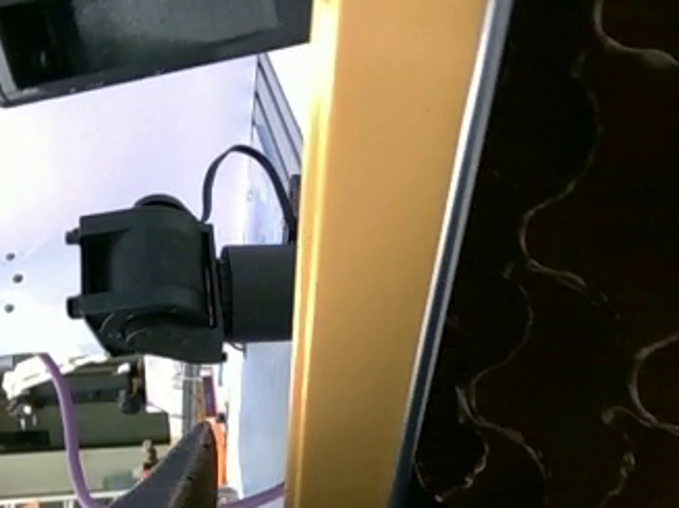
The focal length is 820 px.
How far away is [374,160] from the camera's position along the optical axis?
7.1 cm

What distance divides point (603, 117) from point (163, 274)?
1.113 feet

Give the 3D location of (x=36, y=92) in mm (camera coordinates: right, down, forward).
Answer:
(-77, -41, 208)

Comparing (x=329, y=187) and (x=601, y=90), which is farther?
(x=601, y=90)

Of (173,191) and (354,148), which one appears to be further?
(173,191)

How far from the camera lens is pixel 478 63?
0.067m

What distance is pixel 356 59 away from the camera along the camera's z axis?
0.221 ft

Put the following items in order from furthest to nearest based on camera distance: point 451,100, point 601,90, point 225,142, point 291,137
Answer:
point 225,142 → point 291,137 → point 601,90 → point 451,100

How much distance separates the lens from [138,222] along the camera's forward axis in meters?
0.480

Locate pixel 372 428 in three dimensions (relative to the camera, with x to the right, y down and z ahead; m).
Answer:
(0.003, 0.018, 0.083)

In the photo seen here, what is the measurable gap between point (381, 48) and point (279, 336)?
0.455 metres

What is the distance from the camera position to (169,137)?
0.783 meters

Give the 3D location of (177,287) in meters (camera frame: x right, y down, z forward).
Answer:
(-0.093, 0.019, 0.464)

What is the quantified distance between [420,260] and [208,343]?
0.423 metres

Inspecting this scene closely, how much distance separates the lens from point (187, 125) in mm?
782

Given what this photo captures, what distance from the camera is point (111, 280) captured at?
0.465 m

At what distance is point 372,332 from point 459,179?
0.056 ft

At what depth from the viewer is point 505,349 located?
7.22 inches

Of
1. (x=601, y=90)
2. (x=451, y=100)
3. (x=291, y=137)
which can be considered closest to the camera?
(x=451, y=100)

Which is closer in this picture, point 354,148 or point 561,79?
point 354,148

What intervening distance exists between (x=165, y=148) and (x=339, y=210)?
2.427ft

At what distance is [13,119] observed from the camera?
73.2cm

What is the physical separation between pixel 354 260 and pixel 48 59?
0.540 ft
